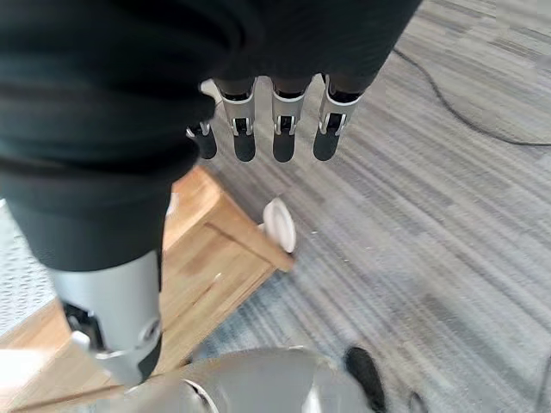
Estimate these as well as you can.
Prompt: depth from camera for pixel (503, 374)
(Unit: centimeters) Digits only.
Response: 47.2

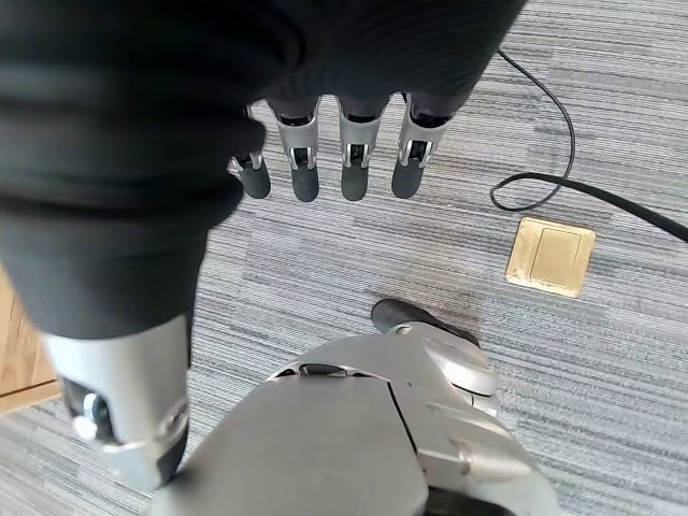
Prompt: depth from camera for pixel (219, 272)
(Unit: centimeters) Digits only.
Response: 64.9

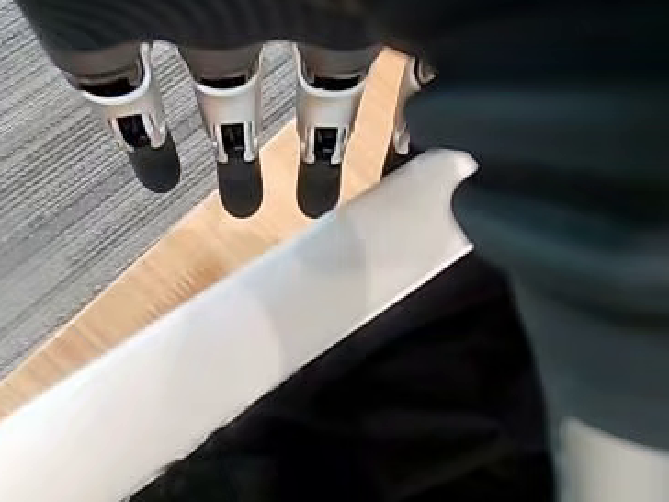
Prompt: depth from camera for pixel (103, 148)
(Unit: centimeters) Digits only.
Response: 80.4

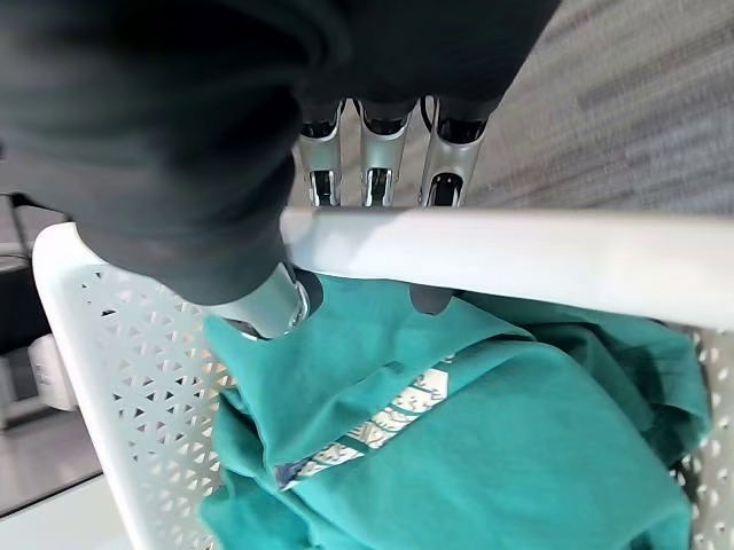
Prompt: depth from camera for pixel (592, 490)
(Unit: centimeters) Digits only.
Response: 13.3

